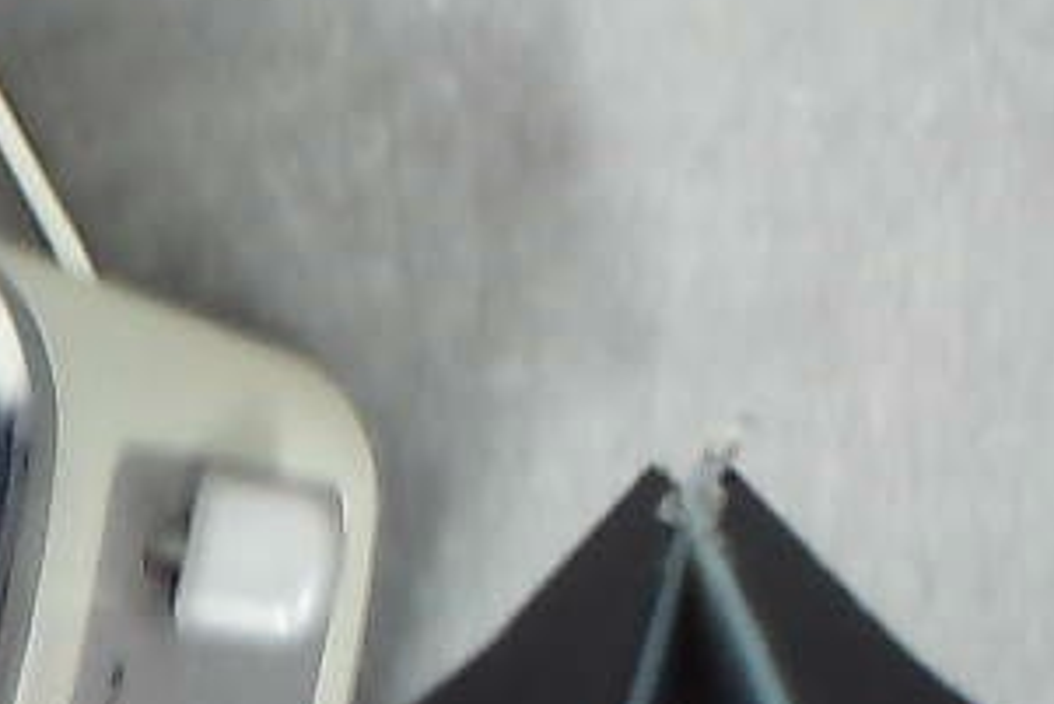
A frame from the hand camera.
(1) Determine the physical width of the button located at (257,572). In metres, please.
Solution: 0.028 m
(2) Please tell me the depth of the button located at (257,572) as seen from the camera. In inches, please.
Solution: 11.5 in
